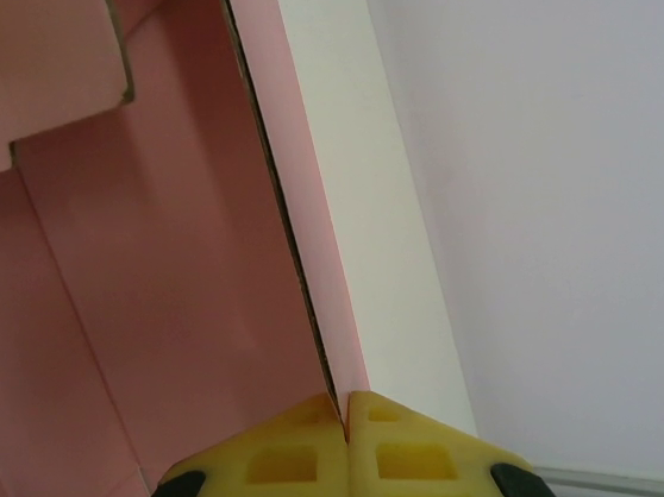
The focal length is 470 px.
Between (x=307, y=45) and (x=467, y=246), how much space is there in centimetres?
28.0

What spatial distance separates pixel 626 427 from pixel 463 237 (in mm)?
274

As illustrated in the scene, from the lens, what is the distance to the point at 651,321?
0.440 metres

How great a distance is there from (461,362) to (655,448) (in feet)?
0.712

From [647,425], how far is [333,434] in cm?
55.5

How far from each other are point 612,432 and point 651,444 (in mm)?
37

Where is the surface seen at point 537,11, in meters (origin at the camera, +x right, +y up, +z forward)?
(0.167, 0.193, 0.368)

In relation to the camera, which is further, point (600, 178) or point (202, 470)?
point (600, 178)

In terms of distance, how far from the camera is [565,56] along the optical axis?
1.227ft

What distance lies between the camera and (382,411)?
0.272 feet

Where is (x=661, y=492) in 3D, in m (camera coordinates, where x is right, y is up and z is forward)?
(0.355, -0.264, 0.502)

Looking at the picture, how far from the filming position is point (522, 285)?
0.483 m

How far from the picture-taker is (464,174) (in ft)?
1.502

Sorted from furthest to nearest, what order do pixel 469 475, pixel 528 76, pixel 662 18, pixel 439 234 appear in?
pixel 439 234
pixel 528 76
pixel 662 18
pixel 469 475

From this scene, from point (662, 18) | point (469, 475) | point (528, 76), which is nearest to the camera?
point (469, 475)

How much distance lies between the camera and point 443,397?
49.0 centimetres

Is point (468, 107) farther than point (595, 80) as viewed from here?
Yes

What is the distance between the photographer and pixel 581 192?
416 millimetres

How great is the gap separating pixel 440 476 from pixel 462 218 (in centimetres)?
43.0

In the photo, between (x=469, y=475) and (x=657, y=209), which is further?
(x=657, y=209)

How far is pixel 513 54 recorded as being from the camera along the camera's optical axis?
1.280 feet

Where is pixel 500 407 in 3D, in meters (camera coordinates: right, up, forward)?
(0.204, -0.193, 0.565)

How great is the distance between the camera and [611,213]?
413mm
